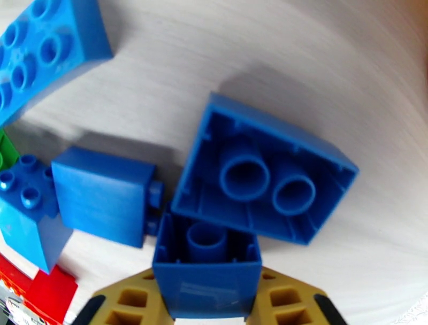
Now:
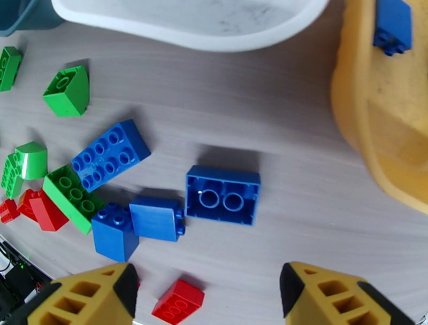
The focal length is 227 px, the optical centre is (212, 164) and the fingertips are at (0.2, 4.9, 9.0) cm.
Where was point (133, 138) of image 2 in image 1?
[82, 10]
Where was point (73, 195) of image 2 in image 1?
out of view
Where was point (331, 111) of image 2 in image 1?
out of view
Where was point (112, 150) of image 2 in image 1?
[31, 35]
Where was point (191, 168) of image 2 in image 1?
[208, 98]
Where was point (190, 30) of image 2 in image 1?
out of view
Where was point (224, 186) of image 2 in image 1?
[289, 157]
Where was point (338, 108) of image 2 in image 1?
out of view
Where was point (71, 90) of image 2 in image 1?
out of view
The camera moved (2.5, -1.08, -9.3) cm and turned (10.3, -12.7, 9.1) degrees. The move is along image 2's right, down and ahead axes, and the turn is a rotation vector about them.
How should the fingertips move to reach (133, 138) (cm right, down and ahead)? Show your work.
Same point in image 1: (82, 10)
Lens distortion: too large to triangulate
Depth by eye ≈ 15.2 cm
Right of the camera ≈ -5.5 cm
Down from the camera ≈ -1.8 cm
Offset = (right, down, depth) − fingertips = (-5.5, -1.8, 15.2) − (0.2, 4.9, 9.0) = (-5.7, -6.7, 6.2) cm
Between the fingers? no
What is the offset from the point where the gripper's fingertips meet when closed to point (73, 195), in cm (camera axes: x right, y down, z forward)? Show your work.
Same point in image 1: out of view, so can't triangulate
Depth by eye ≈ 17.6 cm
Right of the camera ≈ -12.7 cm
Down from the camera ≈ 2.8 cm
Offset = (right, down, depth) − fingertips = (-12.7, 2.8, 17.6) − (0.2, 4.9, 9.0) = (-12.9, -2.1, 8.6) cm
Between the fingers? no
